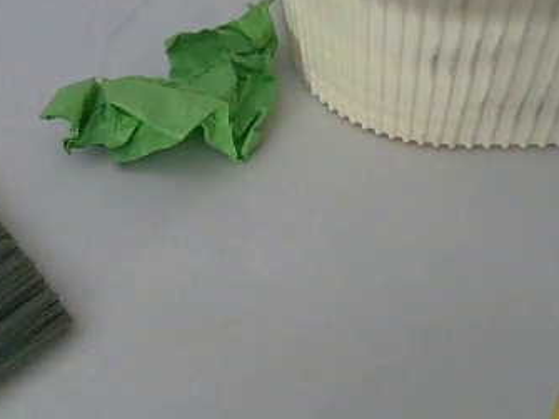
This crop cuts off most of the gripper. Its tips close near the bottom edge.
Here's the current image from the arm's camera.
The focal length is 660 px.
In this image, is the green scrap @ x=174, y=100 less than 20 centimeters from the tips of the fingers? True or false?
true
